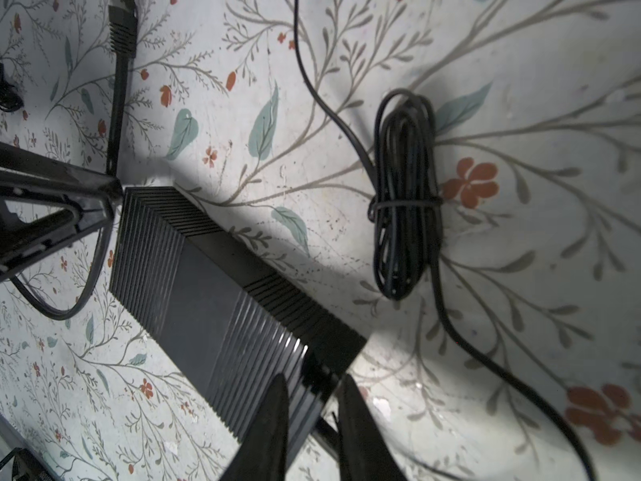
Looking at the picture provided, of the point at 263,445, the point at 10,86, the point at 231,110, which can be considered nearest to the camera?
the point at 263,445

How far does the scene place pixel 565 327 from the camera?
8.5cm

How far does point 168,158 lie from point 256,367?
5.01 inches

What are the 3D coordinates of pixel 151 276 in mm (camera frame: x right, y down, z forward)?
(-89, 17, 139)

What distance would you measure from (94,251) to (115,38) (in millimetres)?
142

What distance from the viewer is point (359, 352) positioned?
112mm

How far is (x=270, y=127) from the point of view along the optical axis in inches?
4.93

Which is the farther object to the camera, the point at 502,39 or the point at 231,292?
the point at 231,292

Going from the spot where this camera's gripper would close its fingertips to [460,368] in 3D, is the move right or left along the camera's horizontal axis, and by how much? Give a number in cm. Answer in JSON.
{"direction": "right", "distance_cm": 5.5}

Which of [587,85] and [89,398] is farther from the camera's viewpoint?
[89,398]

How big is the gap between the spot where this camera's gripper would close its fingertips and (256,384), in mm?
29

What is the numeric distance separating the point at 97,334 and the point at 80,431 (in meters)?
0.13

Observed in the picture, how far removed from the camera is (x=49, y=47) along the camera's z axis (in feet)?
0.70

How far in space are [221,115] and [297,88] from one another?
0.05m

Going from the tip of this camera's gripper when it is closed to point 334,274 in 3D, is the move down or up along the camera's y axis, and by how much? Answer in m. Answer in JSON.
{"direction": "up", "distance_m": 0.035}

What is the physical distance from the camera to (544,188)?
0.273 feet

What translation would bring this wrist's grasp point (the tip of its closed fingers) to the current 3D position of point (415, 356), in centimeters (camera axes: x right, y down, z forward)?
(4.1, -0.6, 1.3)

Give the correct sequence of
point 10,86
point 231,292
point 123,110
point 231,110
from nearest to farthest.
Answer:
point 231,292, point 231,110, point 123,110, point 10,86

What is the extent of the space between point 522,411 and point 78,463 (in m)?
0.43

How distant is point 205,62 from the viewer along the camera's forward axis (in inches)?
5.43

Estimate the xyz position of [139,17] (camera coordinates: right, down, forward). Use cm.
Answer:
(-11.0, -12.7, 15.8)

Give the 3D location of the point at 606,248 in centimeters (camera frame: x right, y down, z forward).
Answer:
(8.1, 0.2, 7.9)

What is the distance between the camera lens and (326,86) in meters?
0.11

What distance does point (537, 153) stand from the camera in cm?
8.3

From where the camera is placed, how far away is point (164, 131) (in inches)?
6.30

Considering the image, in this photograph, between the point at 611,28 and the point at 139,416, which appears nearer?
the point at 611,28

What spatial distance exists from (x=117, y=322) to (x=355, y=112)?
23.7 cm
